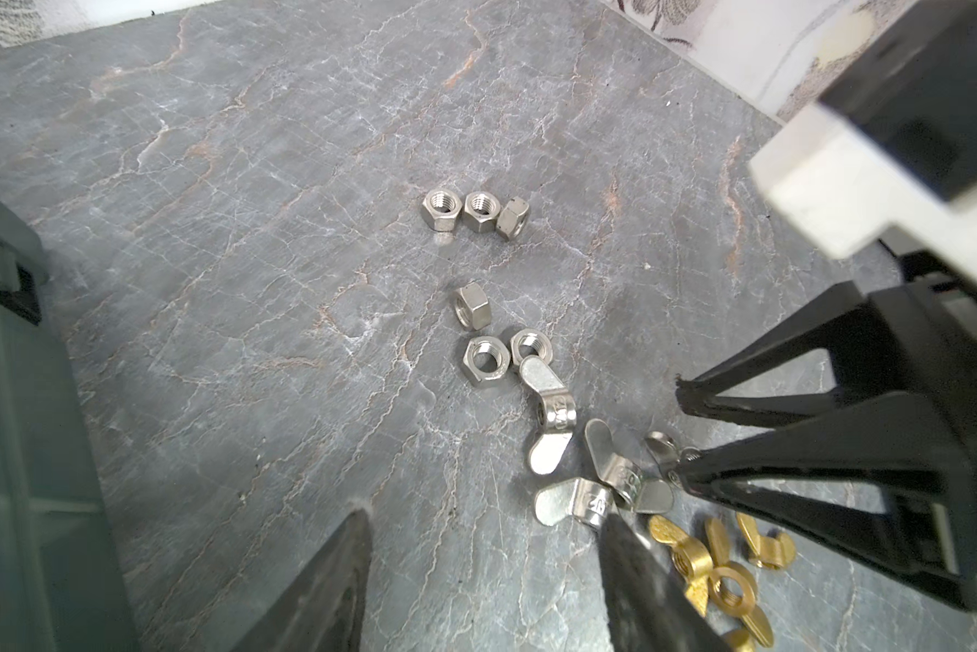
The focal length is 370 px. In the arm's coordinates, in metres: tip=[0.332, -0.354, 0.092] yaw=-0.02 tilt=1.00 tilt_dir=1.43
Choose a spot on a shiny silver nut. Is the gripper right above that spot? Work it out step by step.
Shiny silver nut: at (443, 205)
Where the gripper would land: (451, 533)
Offset right in the image ≈ -0.014 m
Offset up in the image ≈ 0.176 m
Image right, in the arm's axes = (cos(yaw), sin(yaw)) = (cos(-0.02), sin(-0.02)) = (1.000, -0.020)
Image up, in the arm's axes = (-sin(yaw), cos(yaw)) = (0.020, 1.000)
Move = offset right × image right + offset up × image up = -0.014 × (1.000, -0.020) + 0.176 × (0.020, 1.000) = (-0.010, 0.176) m
Goal = tip + move = (0.332, -0.354) + (-0.010, 0.176) = (0.322, -0.178) m
Distance to move = √((-0.010)² + 0.176²) = 0.176 m
Lined up (within 0.02 m)? 0.176 ≥ 0.02, so no
